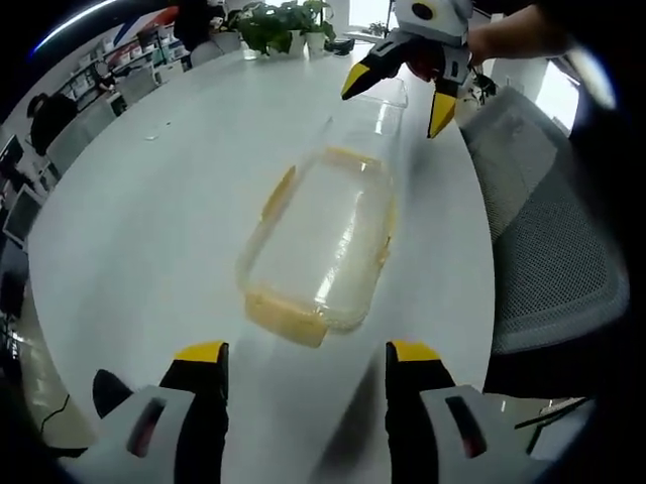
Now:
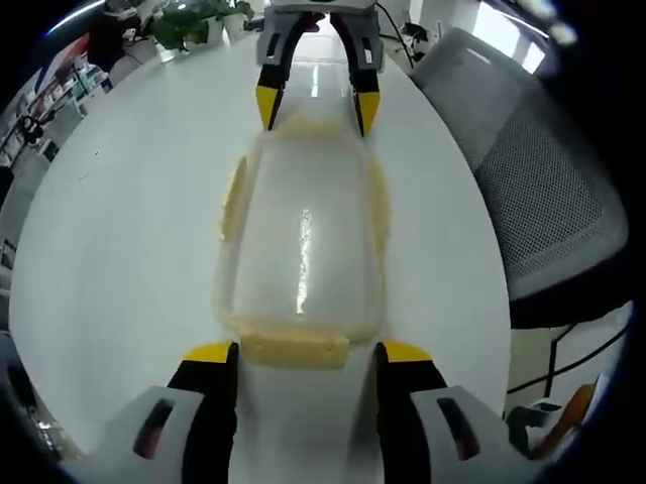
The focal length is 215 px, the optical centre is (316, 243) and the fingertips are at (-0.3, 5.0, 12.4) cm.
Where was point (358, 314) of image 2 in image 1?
[346, 306]
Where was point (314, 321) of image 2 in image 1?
[308, 300]
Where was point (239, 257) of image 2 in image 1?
[270, 236]
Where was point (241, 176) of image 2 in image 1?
[288, 179]
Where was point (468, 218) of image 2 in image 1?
[471, 264]
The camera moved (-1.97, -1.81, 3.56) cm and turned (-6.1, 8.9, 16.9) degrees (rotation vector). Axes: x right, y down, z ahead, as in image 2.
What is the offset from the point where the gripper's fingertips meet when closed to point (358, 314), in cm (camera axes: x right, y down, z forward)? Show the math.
Match in image 1: (346, 306)
Lens distortion: small
With the camera's turn undone = (346, 306) rotated by (6.1, -8.9, -16.9) degrees = (326, 275)
Parallax in y = 275 - 314 = -39 px
Pixels from centre = 275 - 243 = 32 px
Depth = (focal length · move down - pixels from centre · move ahead) / parallax = (215 · (-1.81) - 32 · 3.56) / (-39) = (-389.15 - 113.92) / (-39) = -503.07 / (-39) = 12.9 cm
Right of the camera ≈ 2.7 cm
Down from the camera ≈ 4.5 cm
From the fingertips = (right, down, depth) - fingertips = (2.7, 4.5, 12.9) - (-0.3, 5.0, 12.4) = (3.0, -0.5, 0.5) cm
Between the fingers? maybe
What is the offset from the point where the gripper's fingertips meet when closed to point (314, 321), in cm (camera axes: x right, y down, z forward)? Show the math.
Match in image 1: (308, 300)
Lens distortion: small
With the camera's turn undone = (308, 300) rotated by (6.1, -8.9, -16.9) degrees = (289, 282)
Parallax in y = 282 - 321 = -39 px
Pixels from centre = 282 - 243 = 39 px
Depth = (focal length · move down - pixels from centre · move ahead) / parallax = (215 · (-1.81) - 39 · 3.56) / (-39) = (-389.15 - 138.84) / (-39) = -527.99 / (-39) = 13.5 cm
Right of the camera ≈ -0.1 cm
Down from the camera ≈ 5.1 cm
From the fingertips = (right, down, depth) - fingertips = (-0.1, 5.1, 13.5) - (-0.3, 5.0, 12.4) = (0.2, 0.1, 1.1) cm
Between the fingers? maybe
